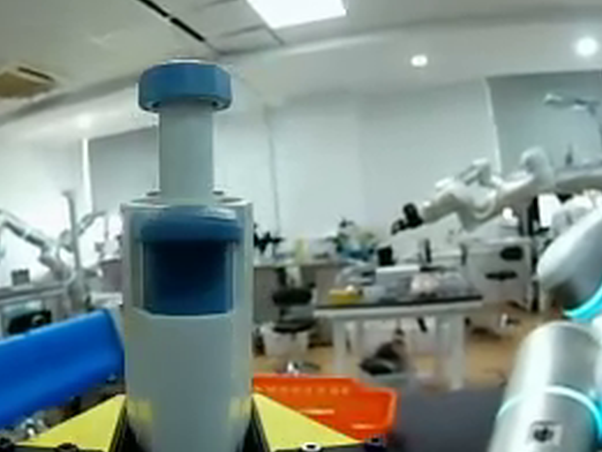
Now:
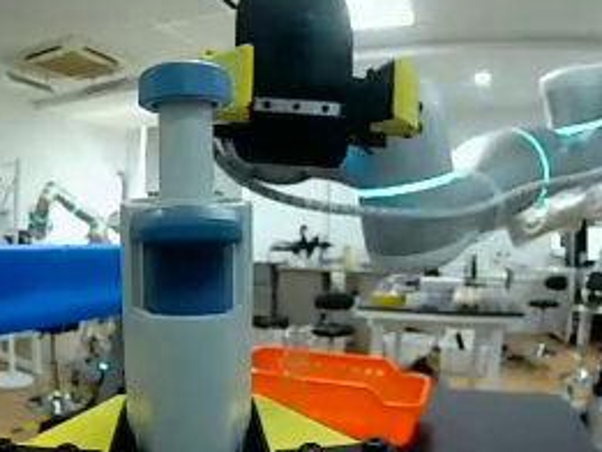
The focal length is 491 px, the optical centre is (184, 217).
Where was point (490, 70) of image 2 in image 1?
[426, 53]
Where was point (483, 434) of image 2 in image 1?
[454, 436]
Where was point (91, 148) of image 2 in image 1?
[35, 169]
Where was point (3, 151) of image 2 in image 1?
out of view
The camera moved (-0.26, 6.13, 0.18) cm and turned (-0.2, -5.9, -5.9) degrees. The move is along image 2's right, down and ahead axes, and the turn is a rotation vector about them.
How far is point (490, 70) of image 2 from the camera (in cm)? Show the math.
In image 1: (426, 53)
Lens distortion: too large to triangulate
Depth by eye ≈ 361.6 cm
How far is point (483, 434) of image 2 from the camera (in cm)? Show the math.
In image 1: (454, 436)
Lens distortion: too large to triangulate
Depth by eye ≈ 56.3 cm
